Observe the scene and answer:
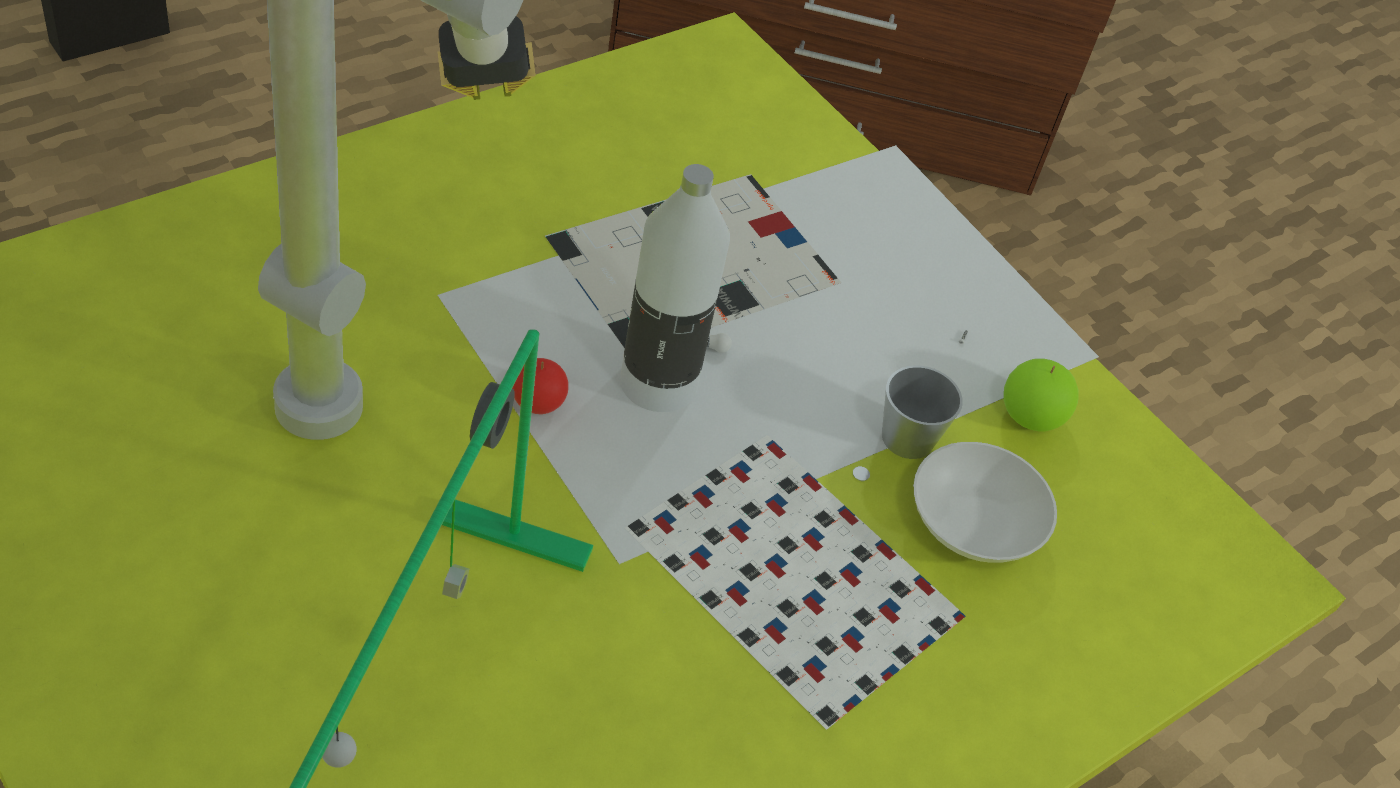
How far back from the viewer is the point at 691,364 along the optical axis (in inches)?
67.41

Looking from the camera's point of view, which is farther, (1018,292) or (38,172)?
(38,172)

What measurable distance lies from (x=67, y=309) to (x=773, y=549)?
0.810 metres

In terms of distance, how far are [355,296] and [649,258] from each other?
293 mm

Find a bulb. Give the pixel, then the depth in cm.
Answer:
(719,342), 181.4 cm

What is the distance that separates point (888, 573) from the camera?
1.660 meters

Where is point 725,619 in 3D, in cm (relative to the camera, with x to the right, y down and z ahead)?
(2.6, 22.6, 159.4)

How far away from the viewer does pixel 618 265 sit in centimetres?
189.8

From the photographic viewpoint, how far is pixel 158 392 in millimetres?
1677

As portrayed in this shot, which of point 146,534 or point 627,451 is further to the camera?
point 627,451

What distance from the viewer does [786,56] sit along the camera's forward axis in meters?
2.985

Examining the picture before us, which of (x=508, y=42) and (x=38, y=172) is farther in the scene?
(x=38, y=172)

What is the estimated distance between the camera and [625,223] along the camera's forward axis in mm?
1947

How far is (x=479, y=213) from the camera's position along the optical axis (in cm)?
192.3

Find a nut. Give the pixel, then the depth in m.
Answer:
[455, 581], 1.353 m

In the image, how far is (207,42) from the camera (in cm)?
306.9

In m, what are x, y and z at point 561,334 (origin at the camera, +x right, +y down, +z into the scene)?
(-0.158, -0.068, 1.813)

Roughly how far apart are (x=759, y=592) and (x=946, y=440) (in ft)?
1.034

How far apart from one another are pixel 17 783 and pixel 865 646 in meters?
0.793
